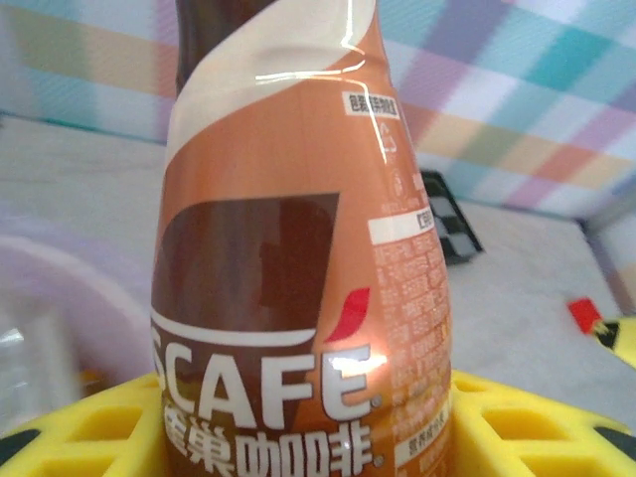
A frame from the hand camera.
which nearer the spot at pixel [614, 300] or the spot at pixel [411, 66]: the spot at pixel [411, 66]
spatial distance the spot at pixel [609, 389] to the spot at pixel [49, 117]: 1016 mm
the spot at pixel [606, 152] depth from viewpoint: 729 mm
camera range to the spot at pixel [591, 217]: 893 mm
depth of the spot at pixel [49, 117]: 609 mm
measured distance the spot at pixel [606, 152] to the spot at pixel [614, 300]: 293 mm
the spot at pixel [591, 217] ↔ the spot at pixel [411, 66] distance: 632 mm
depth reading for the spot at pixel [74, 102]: 589 mm
